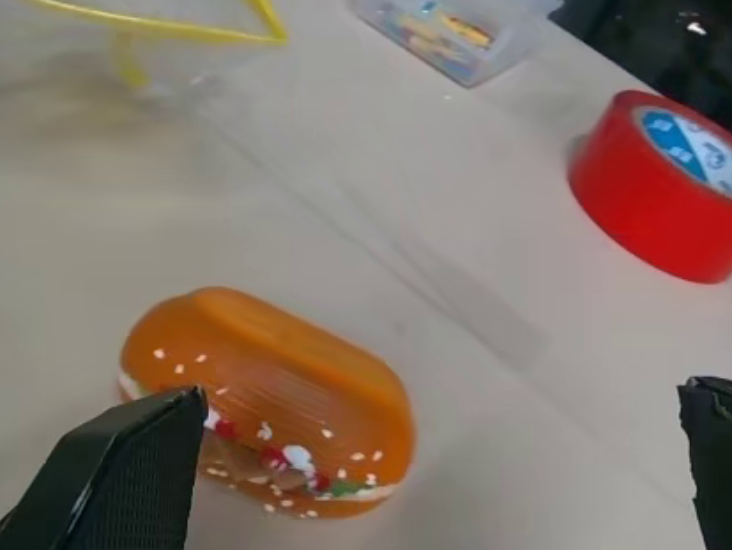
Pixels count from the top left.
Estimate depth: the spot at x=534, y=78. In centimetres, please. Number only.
46.8

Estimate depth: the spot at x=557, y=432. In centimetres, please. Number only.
22.5

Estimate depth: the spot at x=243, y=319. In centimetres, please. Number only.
16.7

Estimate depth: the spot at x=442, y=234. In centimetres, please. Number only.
28.9

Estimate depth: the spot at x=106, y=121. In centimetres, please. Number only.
25.6

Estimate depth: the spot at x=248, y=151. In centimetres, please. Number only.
27.9

